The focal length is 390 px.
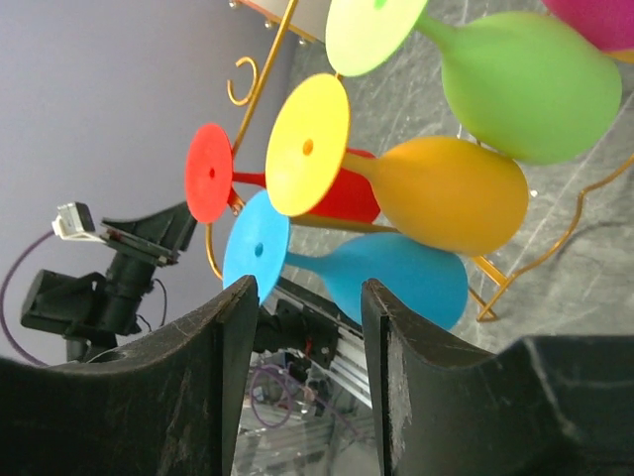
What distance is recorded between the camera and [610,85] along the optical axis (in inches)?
8.95

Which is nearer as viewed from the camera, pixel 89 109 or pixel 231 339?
pixel 231 339

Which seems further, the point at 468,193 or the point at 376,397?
the point at 468,193

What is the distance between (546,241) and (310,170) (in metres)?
0.339

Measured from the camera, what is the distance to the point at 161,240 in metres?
0.511

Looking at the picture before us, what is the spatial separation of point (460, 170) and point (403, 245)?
0.068 metres

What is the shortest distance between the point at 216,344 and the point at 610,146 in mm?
442

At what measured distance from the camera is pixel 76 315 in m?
0.486

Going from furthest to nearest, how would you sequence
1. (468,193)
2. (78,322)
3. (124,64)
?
(124,64), (78,322), (468,193)

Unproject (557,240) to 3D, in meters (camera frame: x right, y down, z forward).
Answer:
(0.249, 0.006, 0.414)

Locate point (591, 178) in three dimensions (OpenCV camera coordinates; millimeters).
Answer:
(275, -59, 395)

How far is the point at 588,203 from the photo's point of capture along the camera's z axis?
394 millimetres

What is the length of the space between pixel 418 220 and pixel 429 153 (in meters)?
0.043

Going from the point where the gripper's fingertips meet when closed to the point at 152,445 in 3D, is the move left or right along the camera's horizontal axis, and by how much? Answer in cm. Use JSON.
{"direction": "left", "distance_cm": 2.5}

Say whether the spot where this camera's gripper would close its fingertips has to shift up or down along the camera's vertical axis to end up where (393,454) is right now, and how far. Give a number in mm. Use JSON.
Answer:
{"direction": "down", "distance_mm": 32}

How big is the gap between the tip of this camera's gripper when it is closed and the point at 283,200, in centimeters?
7.4

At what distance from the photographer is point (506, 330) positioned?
1.462 feet

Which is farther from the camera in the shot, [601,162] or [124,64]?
[124,64]

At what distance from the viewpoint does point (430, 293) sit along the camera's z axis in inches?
10.95

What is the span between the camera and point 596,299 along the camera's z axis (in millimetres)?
379

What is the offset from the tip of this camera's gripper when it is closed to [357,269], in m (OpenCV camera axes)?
(0.025, 0.006, 0.115)

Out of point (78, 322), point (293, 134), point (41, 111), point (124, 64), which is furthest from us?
point (124, 64)

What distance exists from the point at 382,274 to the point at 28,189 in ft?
2.382

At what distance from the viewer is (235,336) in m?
0.113

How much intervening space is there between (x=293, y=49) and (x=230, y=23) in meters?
0.161

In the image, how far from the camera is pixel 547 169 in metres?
0.432

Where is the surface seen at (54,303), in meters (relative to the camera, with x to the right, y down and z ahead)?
(-0.324, 0.082, 0.462)
